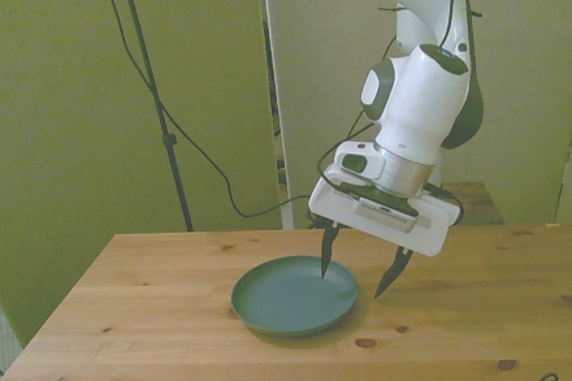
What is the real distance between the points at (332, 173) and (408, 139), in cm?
11.3
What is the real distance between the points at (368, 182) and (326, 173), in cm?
5.8
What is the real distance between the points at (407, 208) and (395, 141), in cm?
10.1
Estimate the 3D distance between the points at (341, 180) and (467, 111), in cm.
20.5
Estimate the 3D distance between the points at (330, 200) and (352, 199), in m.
0.031
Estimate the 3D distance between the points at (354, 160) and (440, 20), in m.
0.292
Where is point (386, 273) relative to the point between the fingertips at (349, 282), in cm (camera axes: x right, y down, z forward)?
5.6, -1.4, -2.8
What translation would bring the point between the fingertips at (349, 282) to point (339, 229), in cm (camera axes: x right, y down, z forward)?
-1.4, -7.9, -4.9
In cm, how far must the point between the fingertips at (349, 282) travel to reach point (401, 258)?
9.4
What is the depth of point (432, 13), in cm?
76.6
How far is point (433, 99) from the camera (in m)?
0.601
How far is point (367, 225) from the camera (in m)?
0.710
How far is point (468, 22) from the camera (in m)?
0.752
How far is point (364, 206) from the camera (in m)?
0.698
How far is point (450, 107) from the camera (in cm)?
61.2
